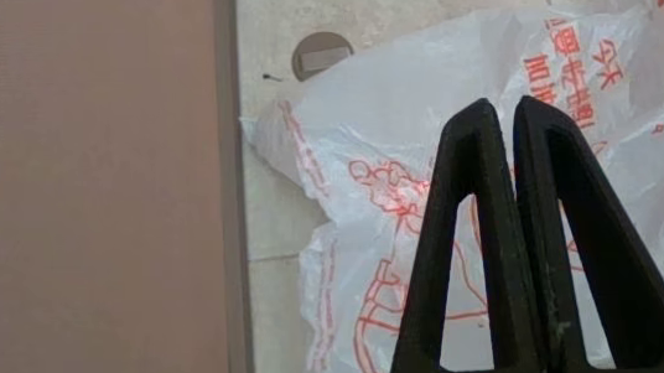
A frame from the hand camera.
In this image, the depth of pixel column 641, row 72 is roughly 24.1 inches.
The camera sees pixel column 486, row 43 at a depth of 27.7 inches.
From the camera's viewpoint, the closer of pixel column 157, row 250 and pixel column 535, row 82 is pixel column 157, row 250.
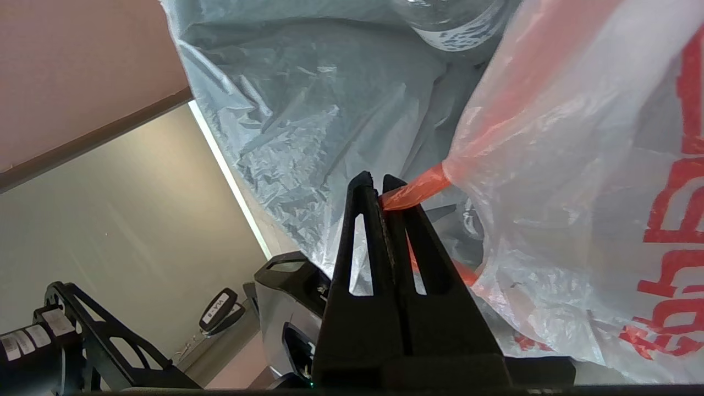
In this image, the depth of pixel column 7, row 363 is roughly 15.8 inches.
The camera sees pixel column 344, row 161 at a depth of 9.9 inches.
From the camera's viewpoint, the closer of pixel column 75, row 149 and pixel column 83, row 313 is pixel column 83, row 313.
